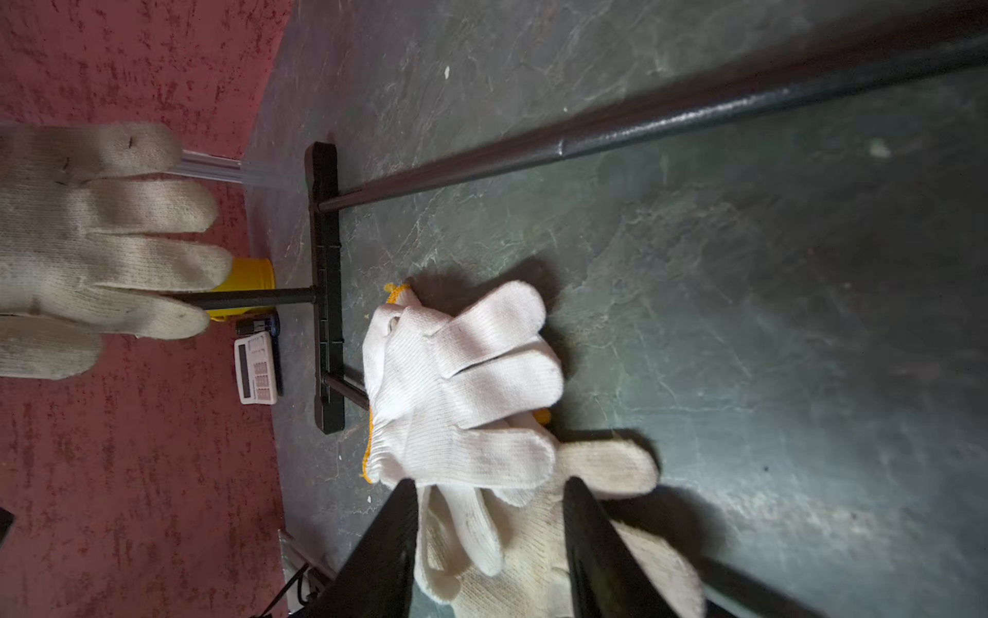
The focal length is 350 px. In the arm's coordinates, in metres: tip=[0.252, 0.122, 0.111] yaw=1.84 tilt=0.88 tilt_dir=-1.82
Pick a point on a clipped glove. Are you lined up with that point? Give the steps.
Clipped glove: pixel (612, 464)
Going straight down, the gripper lands at: (644, 407)
Gap right in the picture ≈ -0.012 m
Gap up in the picture ≈ -0.029 m
Picture right, in the arm's axes = (cos(yaw), sin(yaw)) = (cos(1.84), sin(1.84)) = (-0.266, 0.964)
Picture up, in the arm's axes = (-sin(yaw), cos(yaw)) = (-0.964, -0.266)
Move = gap right × picture right + gap up × picture up = -0.012 × (-0.266, 0.964) + (-0.029) × (-0.964, -0.266) = (0.031, -0.004) m
Goal = tip + move = (0.252, 0.122) + (0.031, -0.004) = (0.283, 0.118) m
Length of the move = √(0.031² + (-0.004)²) = 0.031 m
Lined up (within 0.02 m)? 0.031 ≥ 0.02, so no
